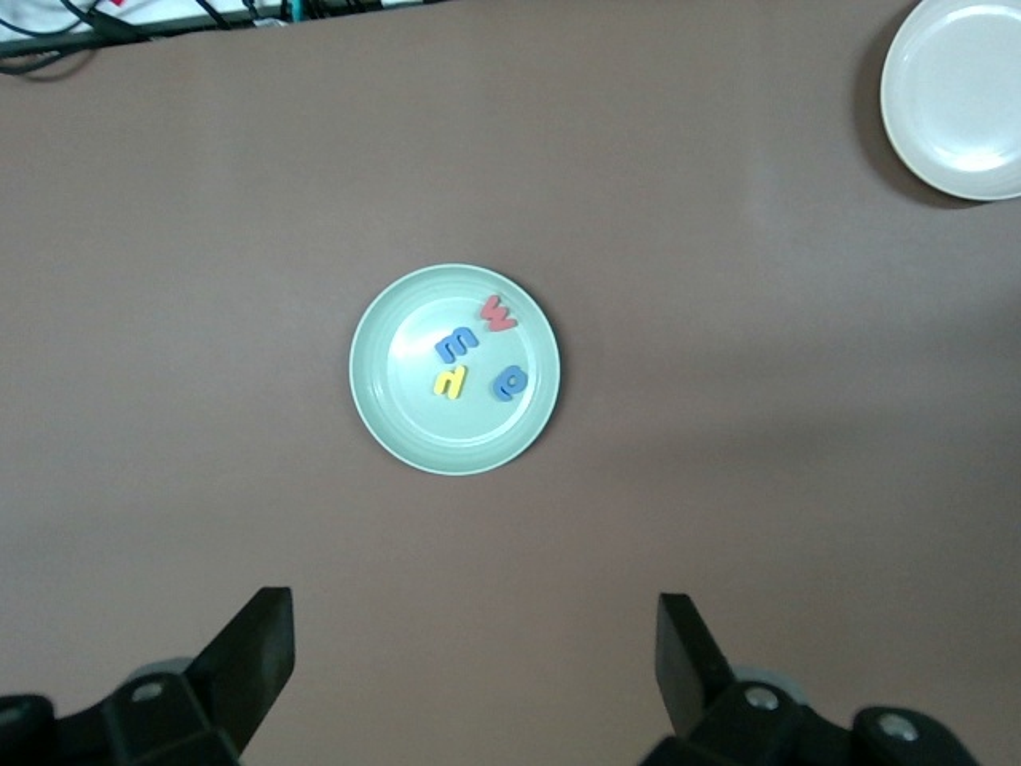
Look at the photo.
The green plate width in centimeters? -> 20.0 cm
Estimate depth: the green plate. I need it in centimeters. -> 60.4 cm
